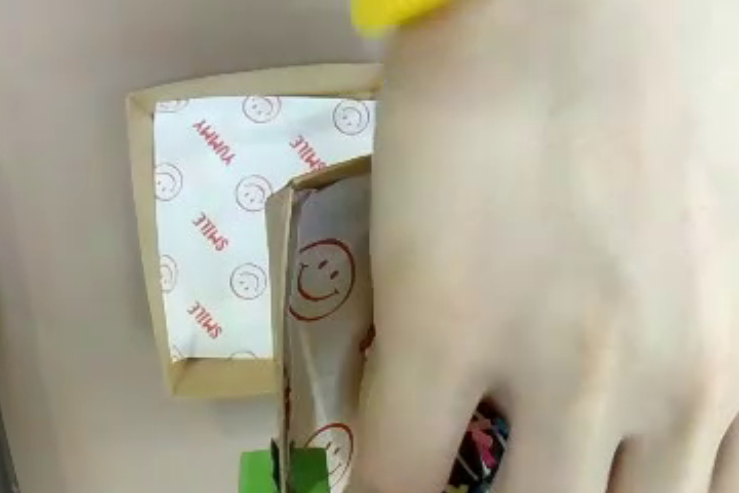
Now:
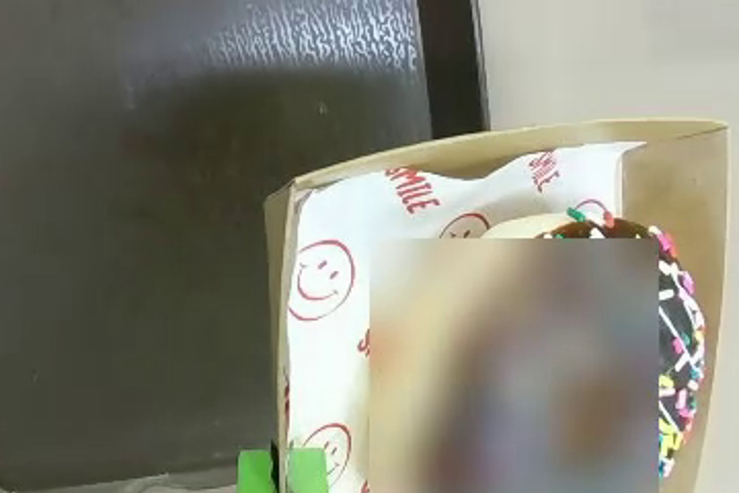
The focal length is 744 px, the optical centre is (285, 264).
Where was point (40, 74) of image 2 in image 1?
out of view
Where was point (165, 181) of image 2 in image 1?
out of view
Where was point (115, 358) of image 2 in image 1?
out of view
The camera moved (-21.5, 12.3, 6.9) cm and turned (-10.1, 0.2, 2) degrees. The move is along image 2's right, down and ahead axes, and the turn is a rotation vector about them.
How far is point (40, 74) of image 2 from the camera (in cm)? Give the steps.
Same point in image 1: out of view, so can't triangulate
Depth ≈ 29.7 cm
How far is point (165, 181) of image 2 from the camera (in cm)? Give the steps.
Same point in image 1: out of view, so can't triangulate
Depth ≈ 31.7 cm
